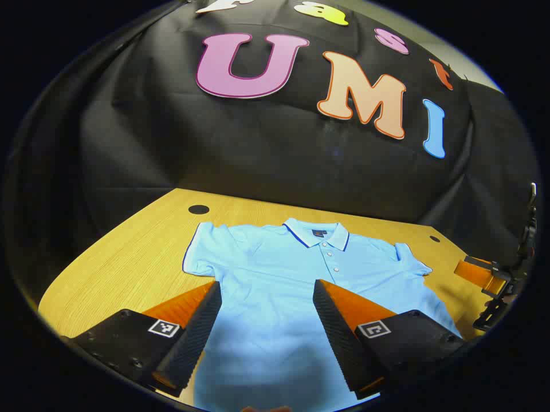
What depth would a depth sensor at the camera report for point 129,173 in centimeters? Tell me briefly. About 44.6cm from the camera.
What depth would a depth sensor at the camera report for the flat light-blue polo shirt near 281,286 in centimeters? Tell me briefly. About 23.9cm from the camera.
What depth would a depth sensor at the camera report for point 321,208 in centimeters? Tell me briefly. About 57.8cm from the camera.
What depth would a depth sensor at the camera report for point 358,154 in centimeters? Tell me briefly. About 49.7cm from the camera.
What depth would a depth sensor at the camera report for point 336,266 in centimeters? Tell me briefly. About 30.3cm from the camera.
